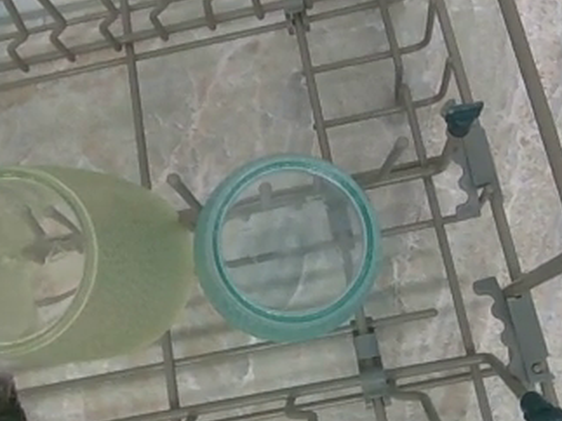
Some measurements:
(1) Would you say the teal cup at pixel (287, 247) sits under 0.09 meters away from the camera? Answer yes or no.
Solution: no
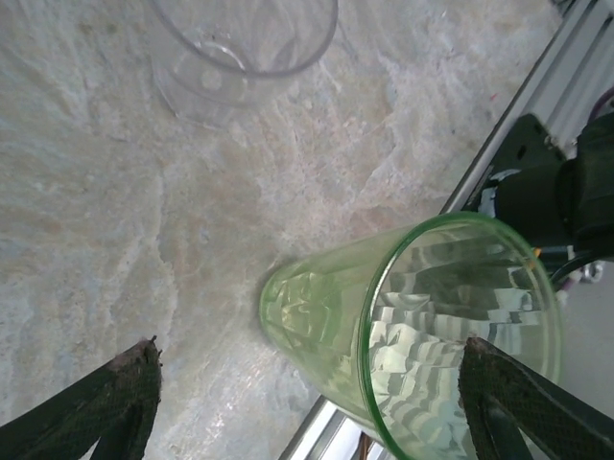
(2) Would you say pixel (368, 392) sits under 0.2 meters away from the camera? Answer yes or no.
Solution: yes
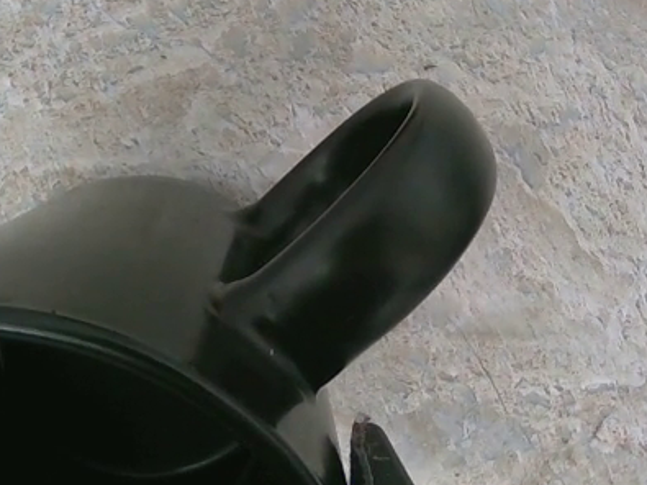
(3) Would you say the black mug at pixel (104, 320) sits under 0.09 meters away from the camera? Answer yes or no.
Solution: yes
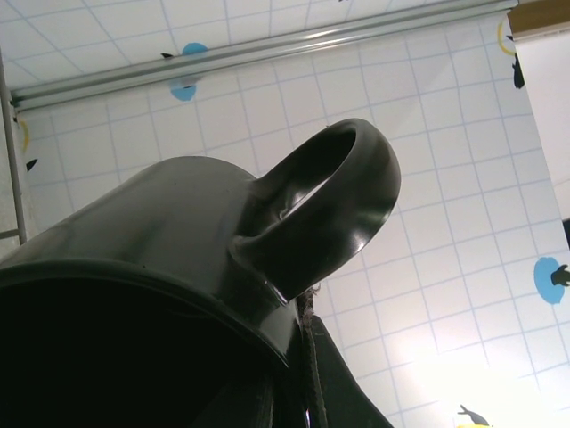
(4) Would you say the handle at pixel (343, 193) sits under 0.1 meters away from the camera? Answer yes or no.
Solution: yes
